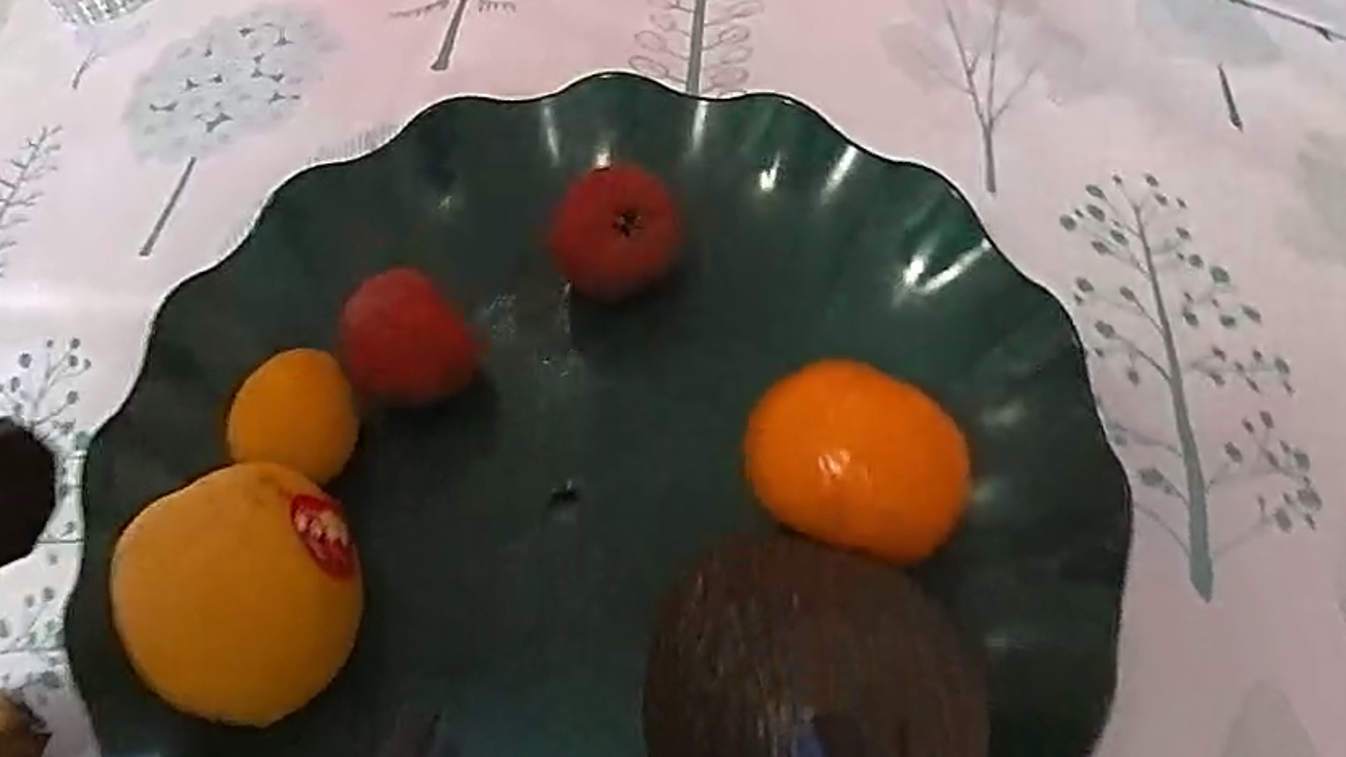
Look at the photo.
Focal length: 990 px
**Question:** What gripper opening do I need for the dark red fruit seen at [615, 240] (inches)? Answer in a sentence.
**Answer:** The dark red fruit seen at [615, 240] measures 1.3 in across.

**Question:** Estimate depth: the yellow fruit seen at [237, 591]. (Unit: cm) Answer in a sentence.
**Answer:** The camera sees the yellow fruit seen at [237, 591] at a depth of 17.8 cm.

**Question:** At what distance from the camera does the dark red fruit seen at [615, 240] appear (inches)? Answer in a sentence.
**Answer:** The dark red fruit seen at [615, 240] has a depth from the camera of 9.1 in.

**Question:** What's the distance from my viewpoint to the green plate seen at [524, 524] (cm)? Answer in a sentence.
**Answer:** The camera sees the green plate seen at [524, 524] at a depth of 22.5 cm.

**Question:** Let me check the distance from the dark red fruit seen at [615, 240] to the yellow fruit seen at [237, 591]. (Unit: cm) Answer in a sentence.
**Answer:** The dark red fruit seen at [615, 240] and the yellow fruit seen at [237, 591] are 11.9 cm apart.

